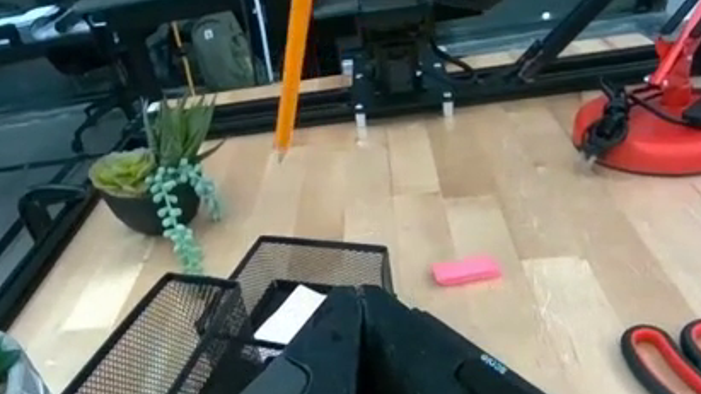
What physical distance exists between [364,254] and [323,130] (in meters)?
0.327

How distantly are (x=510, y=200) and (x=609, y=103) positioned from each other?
137 mm

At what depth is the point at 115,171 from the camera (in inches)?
19.83

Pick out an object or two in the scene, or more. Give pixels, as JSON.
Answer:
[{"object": "organizer", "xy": [249, 318]}]

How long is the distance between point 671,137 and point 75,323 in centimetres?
53.8

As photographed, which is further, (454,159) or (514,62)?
(514,62)

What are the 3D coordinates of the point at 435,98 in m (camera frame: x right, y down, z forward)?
(0.101, -0.118, 0.682)

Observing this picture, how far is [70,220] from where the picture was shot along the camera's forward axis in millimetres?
563

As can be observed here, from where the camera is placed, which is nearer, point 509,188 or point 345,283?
point 345,283

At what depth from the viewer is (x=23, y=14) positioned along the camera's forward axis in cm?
195.3

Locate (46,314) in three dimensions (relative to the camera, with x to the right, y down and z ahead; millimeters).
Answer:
(-263, 102, 452)

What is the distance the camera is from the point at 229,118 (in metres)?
0.734

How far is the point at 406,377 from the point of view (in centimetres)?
7.3

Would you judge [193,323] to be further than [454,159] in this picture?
No

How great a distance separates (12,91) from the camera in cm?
333.9

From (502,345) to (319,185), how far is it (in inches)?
10.71

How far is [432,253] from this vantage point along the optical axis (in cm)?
46.0

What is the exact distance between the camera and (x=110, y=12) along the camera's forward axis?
0.977 metres
